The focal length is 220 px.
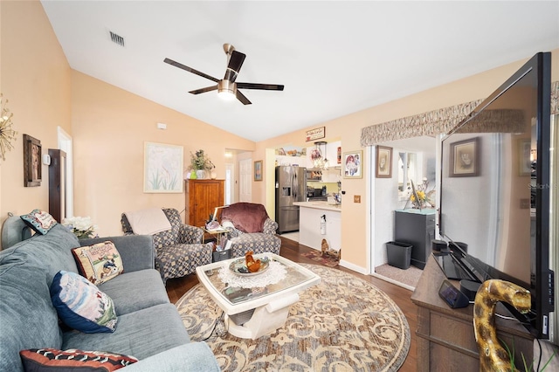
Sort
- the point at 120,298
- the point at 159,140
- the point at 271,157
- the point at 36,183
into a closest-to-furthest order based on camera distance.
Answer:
the point at 120,298 → the point at 36,183 → the point at 159,140 → the point at 271,157

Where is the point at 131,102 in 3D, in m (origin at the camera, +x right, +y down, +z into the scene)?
(-2.73, -1.54, 4.07)

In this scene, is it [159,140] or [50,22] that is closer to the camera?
[50,22]

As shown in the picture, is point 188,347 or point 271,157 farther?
point 271,157

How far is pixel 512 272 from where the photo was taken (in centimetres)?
86

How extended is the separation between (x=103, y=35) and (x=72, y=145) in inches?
78.2

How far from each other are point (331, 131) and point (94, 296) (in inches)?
136

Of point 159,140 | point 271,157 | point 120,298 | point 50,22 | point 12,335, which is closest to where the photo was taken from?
point 12,335

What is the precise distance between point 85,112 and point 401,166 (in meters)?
5.40

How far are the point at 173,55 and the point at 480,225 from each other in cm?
325

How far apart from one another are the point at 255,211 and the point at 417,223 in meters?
2.56

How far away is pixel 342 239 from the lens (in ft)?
11.3

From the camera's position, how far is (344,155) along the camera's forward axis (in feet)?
11.3

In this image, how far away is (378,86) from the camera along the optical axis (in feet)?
8.43

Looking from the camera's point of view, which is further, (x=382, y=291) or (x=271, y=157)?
(x=271, y=157)

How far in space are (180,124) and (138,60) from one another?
1758mm

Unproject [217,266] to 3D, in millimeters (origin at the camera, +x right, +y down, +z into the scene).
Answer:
(-607, 785, 2145)

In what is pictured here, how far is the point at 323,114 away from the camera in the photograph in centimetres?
354

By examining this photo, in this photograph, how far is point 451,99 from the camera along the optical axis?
7.50 feet

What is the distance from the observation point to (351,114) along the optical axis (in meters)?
3.35

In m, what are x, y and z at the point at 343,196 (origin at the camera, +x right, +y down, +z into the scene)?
(1.01, 0.17, 3.46)

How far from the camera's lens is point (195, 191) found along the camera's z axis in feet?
14.7

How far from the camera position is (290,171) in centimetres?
561
